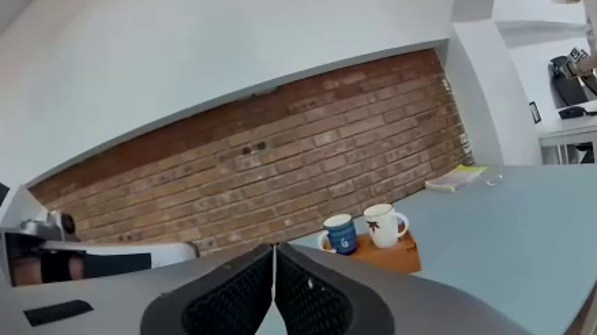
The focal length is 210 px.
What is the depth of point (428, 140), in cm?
88.2
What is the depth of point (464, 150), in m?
0.871
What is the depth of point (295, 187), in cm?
88.1
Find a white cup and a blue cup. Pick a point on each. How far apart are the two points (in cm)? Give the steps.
White cup: at (380, 218), depth ≈ 43.5 cm
Blue cup: at (338, 233), depth ≈ 47.2 cm
Difference in the image plane ≈ 10.1 cm
Depth difference = 47.2 - 43.5 = 3.7 cm
Total distance = √(difference in the image plane² + depth difference²) = √(10.1² + 3.7²) = 10.8 cm
